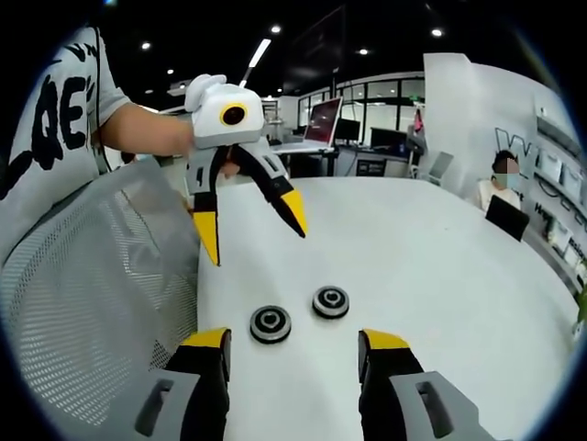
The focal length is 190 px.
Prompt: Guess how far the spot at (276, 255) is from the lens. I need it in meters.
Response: Close to 0.31 meters.

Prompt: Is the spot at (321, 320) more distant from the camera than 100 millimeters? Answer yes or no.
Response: Yes.

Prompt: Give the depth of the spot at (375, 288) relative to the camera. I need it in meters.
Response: The depth is 0.25 meters.

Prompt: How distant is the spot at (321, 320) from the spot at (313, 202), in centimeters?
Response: ~36 centimeters

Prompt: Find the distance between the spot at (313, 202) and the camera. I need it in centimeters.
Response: The depth is 51 centimeters.

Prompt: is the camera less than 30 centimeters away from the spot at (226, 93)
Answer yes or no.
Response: Yes.

